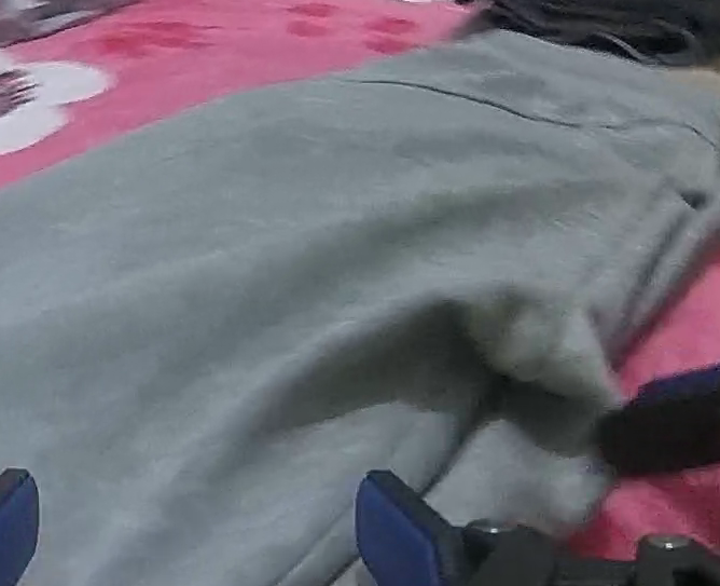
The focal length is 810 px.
Question: depth of pixel (85, 365)
Answer: 21.4 cm

Question: What's the depth of pixel (43, 355) in this frame?
Answer: 21.6 cm

Question: Of the two, pixel (178, 87) and pixel (401, 257), which is closest to the camera?
Answer: pixel (401, 257)

Question: Find how much deeper pixel (599, 36) is than pixel (661, 121) in this image.
Answer: 11.9 cm

Question: Work out how far pixel (58, 83) is from the camera's viewpoint.
Answer: 54.9 cm

